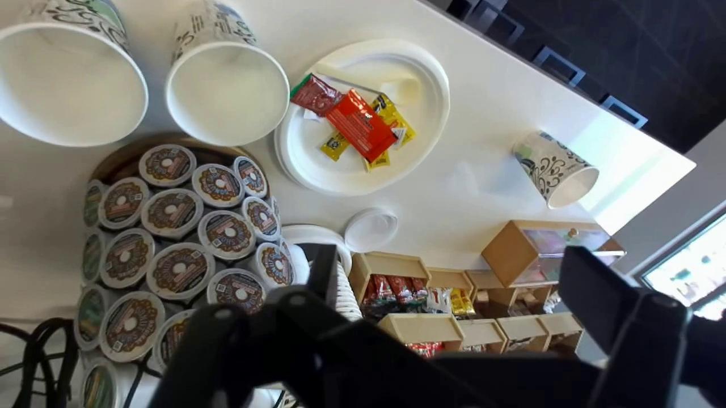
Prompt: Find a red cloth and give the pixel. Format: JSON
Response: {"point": null}

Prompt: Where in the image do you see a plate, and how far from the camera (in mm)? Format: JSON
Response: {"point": [346, 170], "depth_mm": 561}

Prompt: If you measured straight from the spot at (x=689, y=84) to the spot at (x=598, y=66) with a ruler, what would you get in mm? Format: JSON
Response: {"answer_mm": 801}

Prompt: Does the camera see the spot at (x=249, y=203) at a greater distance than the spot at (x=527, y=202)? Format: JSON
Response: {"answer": false}

